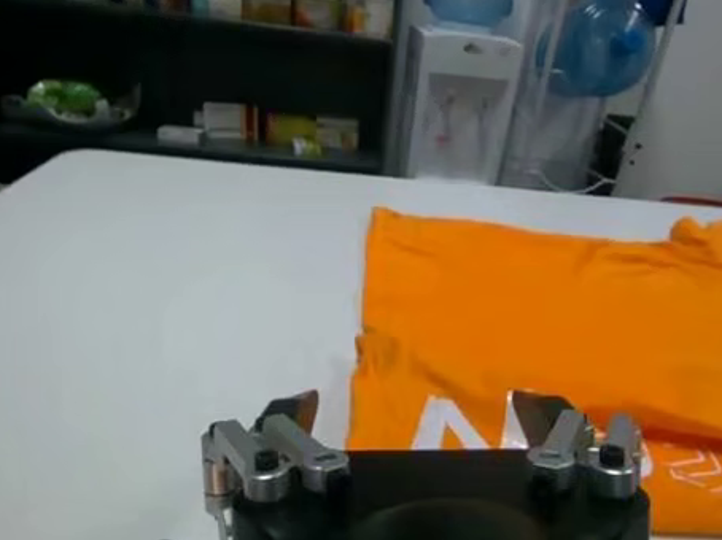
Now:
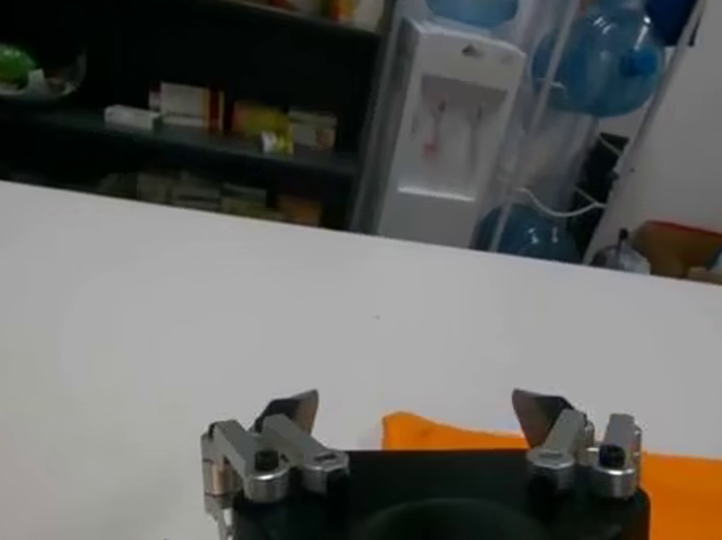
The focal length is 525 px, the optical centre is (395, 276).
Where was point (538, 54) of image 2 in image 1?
[539, 47]
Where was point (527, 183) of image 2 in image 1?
[538, 166]
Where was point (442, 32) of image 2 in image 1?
[446, 34]
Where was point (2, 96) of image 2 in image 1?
[75, 124]
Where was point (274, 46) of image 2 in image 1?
[299, 62]
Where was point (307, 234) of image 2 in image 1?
[317, 175]
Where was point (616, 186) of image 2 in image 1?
[623, 163]
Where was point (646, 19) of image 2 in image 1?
[637, 6]
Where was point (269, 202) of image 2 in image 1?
hidden
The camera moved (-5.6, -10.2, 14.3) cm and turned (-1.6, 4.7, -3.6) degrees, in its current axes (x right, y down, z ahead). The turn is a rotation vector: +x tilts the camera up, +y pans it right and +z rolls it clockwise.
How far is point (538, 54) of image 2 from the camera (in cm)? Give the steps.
Match in image 1: (539, 47)
Lens distortion: small
Corrected for the turn = (539, 47) rotated by (1.6, -4.7, 3.6) degrees = (509, 42)
Parallax in x = 509 - 538 = -29 px
Pixels from centre = 509 - 395 = 114 px
Depth = (focal length · move right - pixels from centre · move ahead) / parallax = (525 · (-5.6) - 114 · 14.3) / (-29) = (-2940 - 1630.2) / (-29) = -4570.2 / (-29) = 157.6 cm
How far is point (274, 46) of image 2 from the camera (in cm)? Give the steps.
Match in image 1: (299, 62)
Lens distortion: small
Corrected for the turn = (299, 62) rotated by (1.6, -4.7, 3.6) degrees = (267, 34)
Parallax in y = 34 - 46 = -12 px
Pixels from centre = 34 - 276 = -242 px
Depth = (focal length · move down - pixels from centre · move ahead) / parallax = (525 · (-10.2) - (-242) · 14.3) / (-12) = (-5355 - (-3460.6)) / (-12) = -1894.4 / (-12) = 157.9 cm
